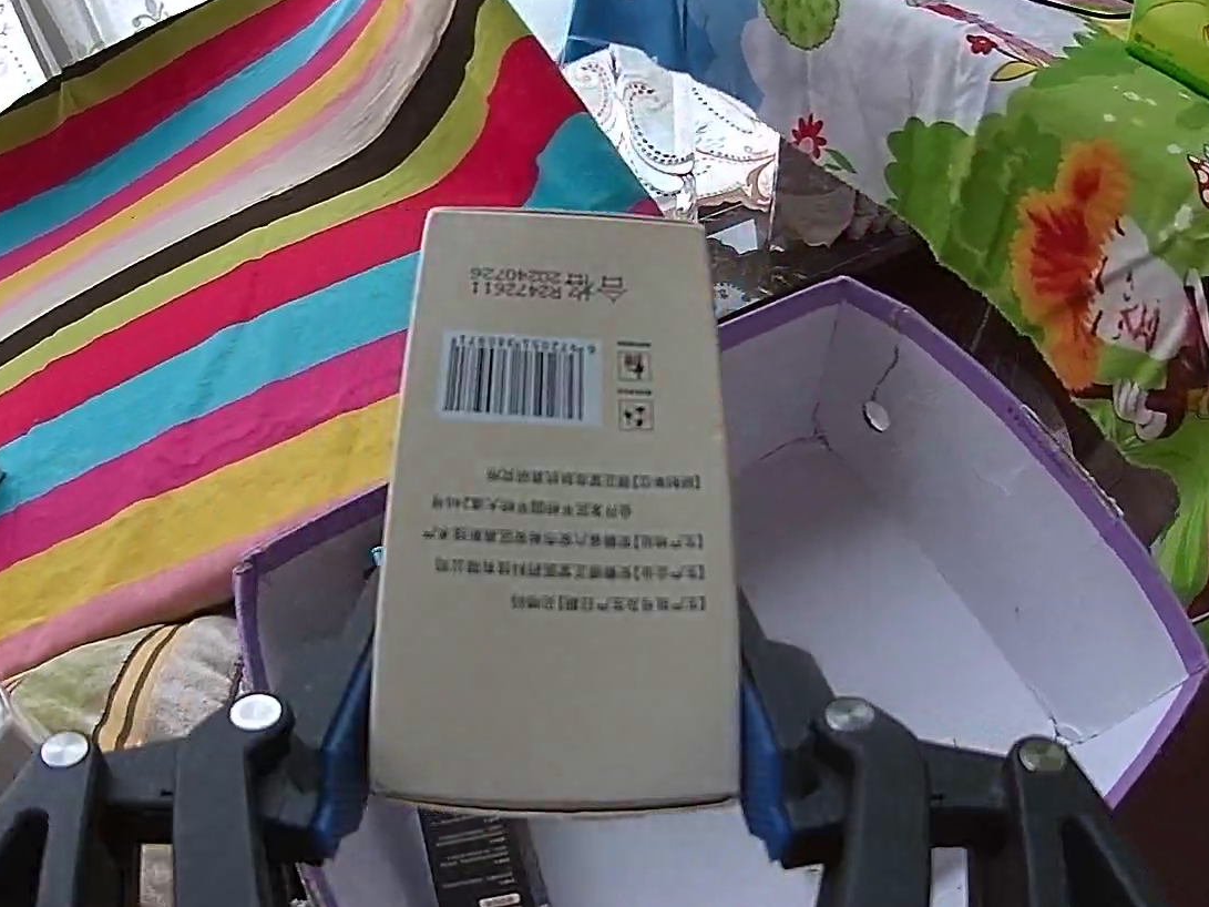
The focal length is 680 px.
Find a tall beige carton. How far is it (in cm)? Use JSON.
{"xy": [556, 512], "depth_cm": 9.2}
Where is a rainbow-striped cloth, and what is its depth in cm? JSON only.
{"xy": [191, 247], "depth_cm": 44.2}
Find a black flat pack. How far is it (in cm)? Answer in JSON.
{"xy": [483, 887], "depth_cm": 21.4}
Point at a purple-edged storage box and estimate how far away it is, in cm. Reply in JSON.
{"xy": [1131, 558], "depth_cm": 18.3}
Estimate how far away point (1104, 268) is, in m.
0.248
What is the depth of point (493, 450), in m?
0.095
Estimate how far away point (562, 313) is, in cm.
10.5
